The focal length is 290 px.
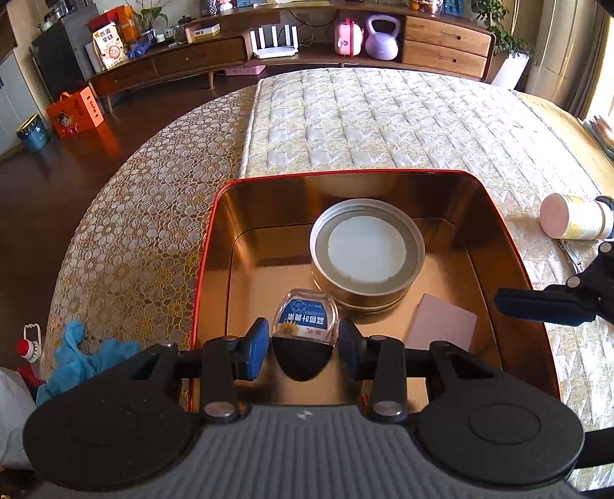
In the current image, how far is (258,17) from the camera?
1162 mm

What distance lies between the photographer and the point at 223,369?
79mm

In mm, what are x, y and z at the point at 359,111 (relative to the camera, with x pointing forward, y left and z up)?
(331, -71, 185)

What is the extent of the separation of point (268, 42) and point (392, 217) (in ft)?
5.47

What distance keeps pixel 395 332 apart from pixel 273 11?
5.283 feet

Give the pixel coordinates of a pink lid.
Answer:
(554, 216)

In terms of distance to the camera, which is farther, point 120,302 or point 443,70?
point 443,70

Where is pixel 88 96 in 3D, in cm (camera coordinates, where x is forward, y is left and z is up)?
(127.7, 142.1, 105.2)

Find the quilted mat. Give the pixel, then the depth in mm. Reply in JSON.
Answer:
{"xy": [384, 116], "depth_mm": 324}

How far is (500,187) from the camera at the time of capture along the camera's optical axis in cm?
25.0

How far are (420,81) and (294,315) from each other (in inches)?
17.57

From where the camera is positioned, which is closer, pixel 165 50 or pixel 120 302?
pixel 120 302

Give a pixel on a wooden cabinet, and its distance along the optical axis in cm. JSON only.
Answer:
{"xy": [192, 57], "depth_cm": 124.0}

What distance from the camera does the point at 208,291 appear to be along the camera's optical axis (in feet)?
0.49

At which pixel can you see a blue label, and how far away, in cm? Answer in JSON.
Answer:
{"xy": [306, 320], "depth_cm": 16.3}

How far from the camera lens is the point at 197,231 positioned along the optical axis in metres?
0.24

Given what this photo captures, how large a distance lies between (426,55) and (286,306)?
1.59 m

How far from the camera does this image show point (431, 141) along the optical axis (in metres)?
0.29

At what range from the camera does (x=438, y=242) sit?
0.21 m

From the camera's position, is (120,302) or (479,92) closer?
(120,302)

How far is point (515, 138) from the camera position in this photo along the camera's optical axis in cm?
30.5

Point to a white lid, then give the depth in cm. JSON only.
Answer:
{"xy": [367, 250], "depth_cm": 18.4}

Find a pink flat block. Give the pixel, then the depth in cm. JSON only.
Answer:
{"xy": [441, 323], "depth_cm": 16.1}
